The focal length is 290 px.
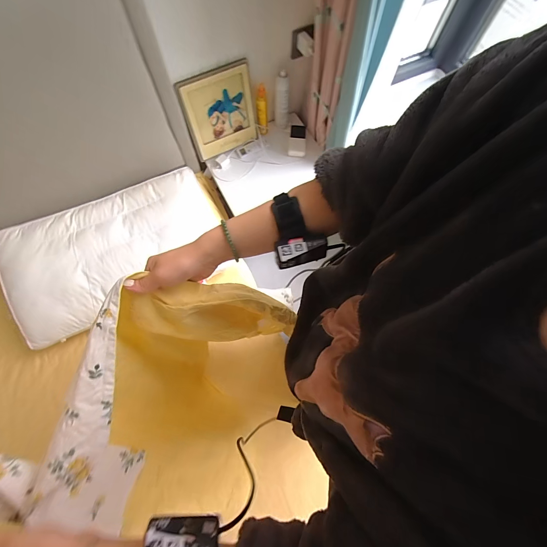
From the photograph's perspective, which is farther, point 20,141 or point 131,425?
point 20,141

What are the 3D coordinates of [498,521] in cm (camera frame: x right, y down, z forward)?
(11.3, 12.4, 14.7)

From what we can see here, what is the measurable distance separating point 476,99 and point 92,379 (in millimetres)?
497

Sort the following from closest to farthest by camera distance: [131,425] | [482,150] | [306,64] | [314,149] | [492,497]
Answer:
1. [492,497]
2. [482,150]
3. [131,425]
4. [306,64]
5. [314,149]

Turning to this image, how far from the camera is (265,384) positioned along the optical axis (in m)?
0.941

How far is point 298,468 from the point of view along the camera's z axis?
0.856 metres

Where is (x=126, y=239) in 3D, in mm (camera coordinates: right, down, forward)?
(-474, -110, 931)

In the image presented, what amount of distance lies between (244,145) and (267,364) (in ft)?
2.750

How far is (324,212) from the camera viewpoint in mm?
362

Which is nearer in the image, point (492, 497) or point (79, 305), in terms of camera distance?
point (492, 497)

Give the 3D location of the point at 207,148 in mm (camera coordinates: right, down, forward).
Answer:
(-254, -480, 1128)

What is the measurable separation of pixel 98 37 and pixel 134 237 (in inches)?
21.34

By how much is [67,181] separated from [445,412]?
4.991ft

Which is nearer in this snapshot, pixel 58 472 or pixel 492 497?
pixel 492 497

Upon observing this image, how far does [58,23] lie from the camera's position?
771 mm

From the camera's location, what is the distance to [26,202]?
1228 millimetres

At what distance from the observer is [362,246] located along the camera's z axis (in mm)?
322

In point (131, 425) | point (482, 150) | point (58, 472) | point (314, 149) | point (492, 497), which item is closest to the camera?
point (492, 497)

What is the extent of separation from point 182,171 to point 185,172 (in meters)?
0.016

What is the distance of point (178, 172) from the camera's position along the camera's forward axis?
40.85 inches

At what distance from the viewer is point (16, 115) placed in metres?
0.993

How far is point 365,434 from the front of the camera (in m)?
0.240

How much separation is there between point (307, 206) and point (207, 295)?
0.196 m
